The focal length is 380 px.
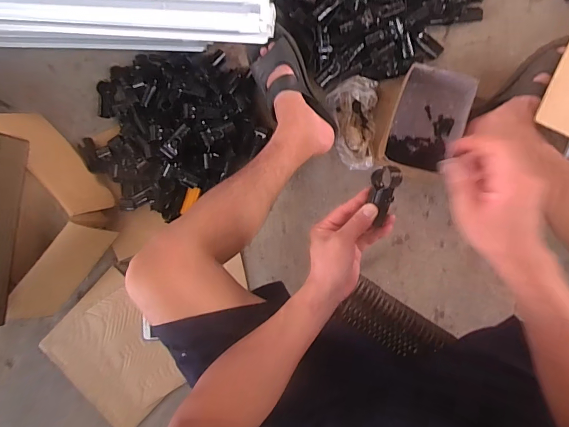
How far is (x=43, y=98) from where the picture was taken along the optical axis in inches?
43.51

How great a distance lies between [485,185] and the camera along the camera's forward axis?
389mm

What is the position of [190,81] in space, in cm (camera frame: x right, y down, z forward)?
(-21.0, -29.7, 84.5)

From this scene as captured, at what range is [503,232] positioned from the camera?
390 mm

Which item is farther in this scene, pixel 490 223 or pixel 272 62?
pixel 272 62

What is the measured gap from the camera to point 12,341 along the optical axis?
1.037 metres

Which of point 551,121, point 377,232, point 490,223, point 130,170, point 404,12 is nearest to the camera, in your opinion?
point 490,223

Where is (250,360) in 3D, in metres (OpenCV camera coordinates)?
(-0.044, 0.194, 0.497)

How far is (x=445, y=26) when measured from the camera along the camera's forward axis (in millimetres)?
806

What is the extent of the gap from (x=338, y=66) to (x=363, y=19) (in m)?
0.102

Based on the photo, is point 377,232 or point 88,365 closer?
point 377,232

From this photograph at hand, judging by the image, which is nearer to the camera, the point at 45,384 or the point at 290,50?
the point at 290,50

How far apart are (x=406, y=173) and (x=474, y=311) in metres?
0.332

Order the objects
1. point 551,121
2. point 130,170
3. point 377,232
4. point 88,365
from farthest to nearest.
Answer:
point 88,365, point 130,170, point 551,121, point 377,232

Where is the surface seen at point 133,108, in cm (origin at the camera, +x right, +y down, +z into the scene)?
(-34.5, -24.1, 86.2)

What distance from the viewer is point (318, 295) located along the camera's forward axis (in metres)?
0.497

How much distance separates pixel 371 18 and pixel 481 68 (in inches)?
10.25

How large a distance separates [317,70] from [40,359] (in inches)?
41.54

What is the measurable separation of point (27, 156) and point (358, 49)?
0.744 m

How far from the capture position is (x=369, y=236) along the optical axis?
1.759ft

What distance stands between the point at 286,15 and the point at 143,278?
64.7 cm

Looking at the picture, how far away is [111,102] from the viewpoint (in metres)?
0.904

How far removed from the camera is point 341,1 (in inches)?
30.28
